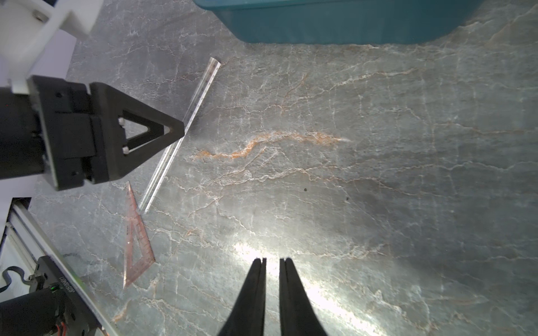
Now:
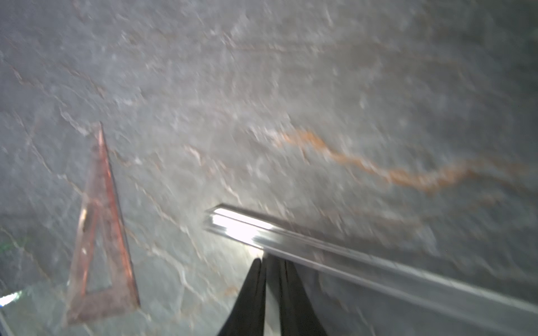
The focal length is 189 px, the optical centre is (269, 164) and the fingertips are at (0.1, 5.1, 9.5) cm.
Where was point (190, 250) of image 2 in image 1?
[171, 222]
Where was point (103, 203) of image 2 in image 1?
[134, 217]
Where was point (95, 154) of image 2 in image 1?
[128, 196]
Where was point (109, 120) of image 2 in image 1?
[132, 178]
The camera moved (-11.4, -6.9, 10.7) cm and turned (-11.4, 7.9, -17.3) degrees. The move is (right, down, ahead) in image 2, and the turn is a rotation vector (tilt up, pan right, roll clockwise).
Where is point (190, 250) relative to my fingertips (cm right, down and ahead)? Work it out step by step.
Match in image 1: (171, 222)
Lens distortion: small
Without the rotation = (171, 222) rotated by (11.4, -7.9, 17.3) degrees = (130, 149)
Disparity in y = 149 - 250 = -101 px
Pixels from centre = 149 - 164 = -15 px
Depth = (focal length × move down - pixels from centre × move ahead) / disparity = (189 × (-6.9) - (-15) × 10.7) / (-101) = (-1304.1 - (-160.5)) / (-101) = -1143.6 / (-101) = 11.3 cm
Right of the camera ≈ -4.7 cm
Down from the camera ≈ 4.8 cm
Offset = (right, down, depth) - fingertips = (-4.7, 4.8, 11.3) - (0.1, 5.1, 9.5) = (-4.8, -0.3, 1.8) cm
Would the fingertips close on that exact spot? no
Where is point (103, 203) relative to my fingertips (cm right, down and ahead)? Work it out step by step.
Match in image 1: (134, 217)
Lens distortion: small
Without the rotation = (134, 217) rotated by (11.4, -7.9, 17.3) degrees = (88, 132)
Disparity in y = 132 - 203 = -71 px
Pixels from centre = 132 - 164 = -32 px
Depth = (focal length × move down - pixels from centre × move ahead) / disparity = (189 × (-6.9) - (-32) × 10.7) / (-71) = (-1304.1 - (-342.4)) / (-71) = -961.7 / (-71) = 13.5 cm
Right of the camera ≈ -11.9 cm
Down from the camera ≈ 2.6 cm
Offset = (right, down, depth) - fingertips = (-11.9, 2.6, 13.5) - (0.1, 5.1, 9.5) = (-12.0, -2.5, 4.0) cm
Would the fingertips close on that exact spot? no
